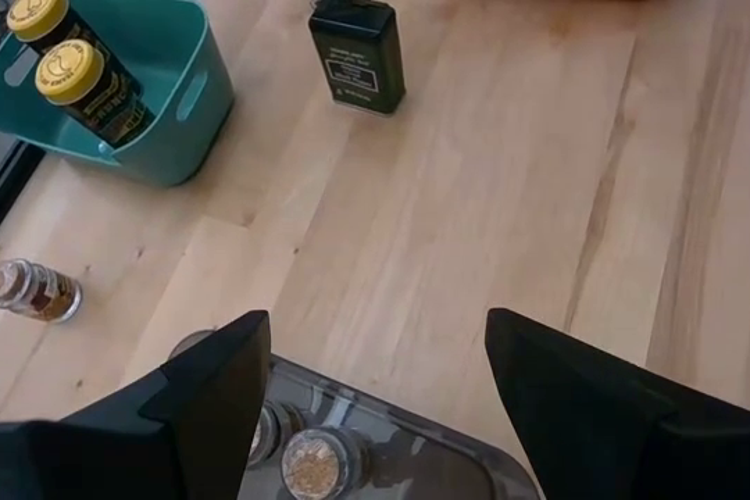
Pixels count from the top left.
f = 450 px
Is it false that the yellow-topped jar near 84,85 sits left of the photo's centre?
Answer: no
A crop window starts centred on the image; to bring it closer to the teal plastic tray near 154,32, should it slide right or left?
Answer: left
